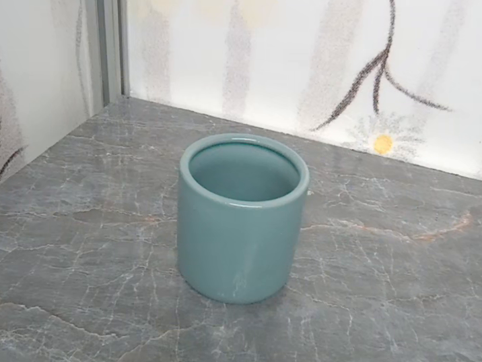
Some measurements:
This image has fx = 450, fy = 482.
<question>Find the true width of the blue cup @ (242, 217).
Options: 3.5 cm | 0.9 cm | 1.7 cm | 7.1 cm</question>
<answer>7.1 cm</answer>
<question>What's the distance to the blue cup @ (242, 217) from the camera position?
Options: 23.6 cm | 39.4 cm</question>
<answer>23.6 cm</answer>
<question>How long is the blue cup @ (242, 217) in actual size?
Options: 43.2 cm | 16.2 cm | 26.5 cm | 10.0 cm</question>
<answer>10.0 cm</answer>
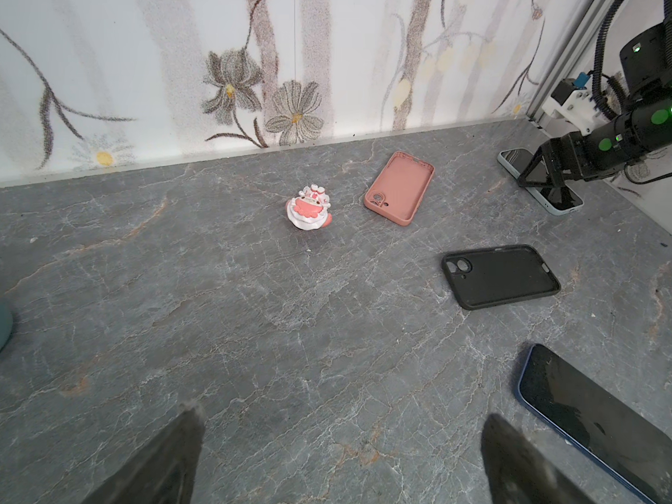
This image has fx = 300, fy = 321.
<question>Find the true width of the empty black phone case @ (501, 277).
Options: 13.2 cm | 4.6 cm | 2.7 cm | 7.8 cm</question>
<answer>7.8 cm</answer>
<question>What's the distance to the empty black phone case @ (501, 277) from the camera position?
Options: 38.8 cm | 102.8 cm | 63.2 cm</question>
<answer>38.8 cm</answer>
